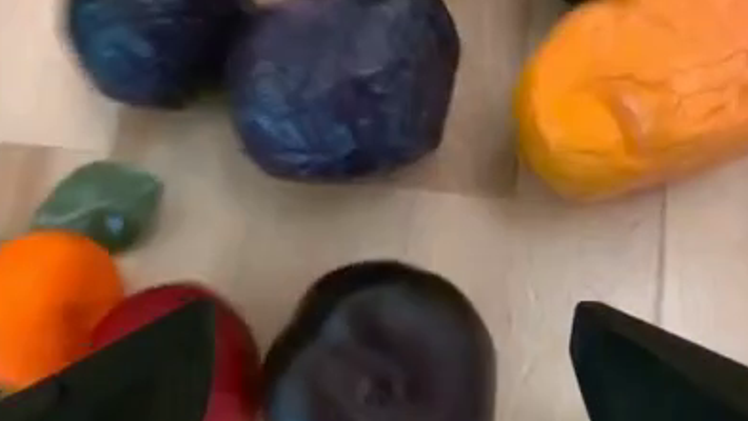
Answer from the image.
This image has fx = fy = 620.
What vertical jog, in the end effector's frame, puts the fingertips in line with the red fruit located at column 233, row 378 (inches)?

down by 1.2 in

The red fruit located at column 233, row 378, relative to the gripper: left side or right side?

left

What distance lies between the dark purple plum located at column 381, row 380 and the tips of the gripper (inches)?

0.9 in

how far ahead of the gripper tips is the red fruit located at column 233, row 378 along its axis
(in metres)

0.028 m

